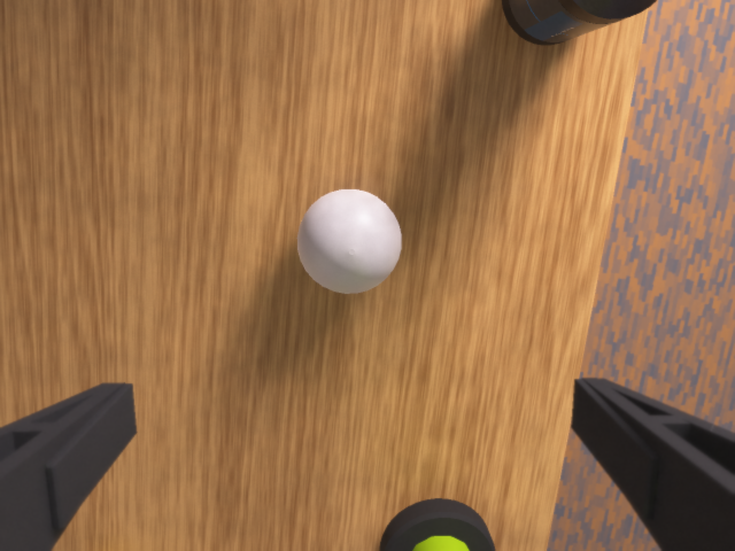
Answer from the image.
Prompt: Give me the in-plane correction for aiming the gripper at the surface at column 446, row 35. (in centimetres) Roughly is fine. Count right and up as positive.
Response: [+6, +13]

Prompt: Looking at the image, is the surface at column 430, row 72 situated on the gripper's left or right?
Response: right

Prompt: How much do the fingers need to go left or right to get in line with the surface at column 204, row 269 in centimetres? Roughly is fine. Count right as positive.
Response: -10

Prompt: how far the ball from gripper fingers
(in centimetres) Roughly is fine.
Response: 22

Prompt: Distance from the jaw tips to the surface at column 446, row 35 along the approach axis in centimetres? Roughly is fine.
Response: 28

